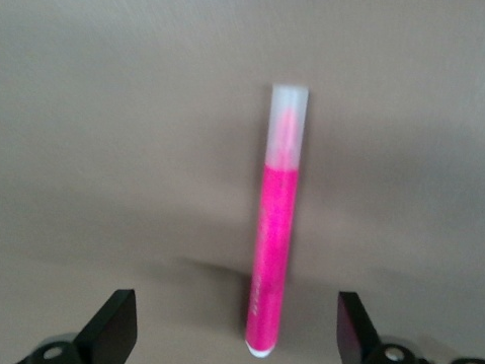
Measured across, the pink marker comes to 0.015 metres.
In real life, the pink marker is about 0.133 metres long.
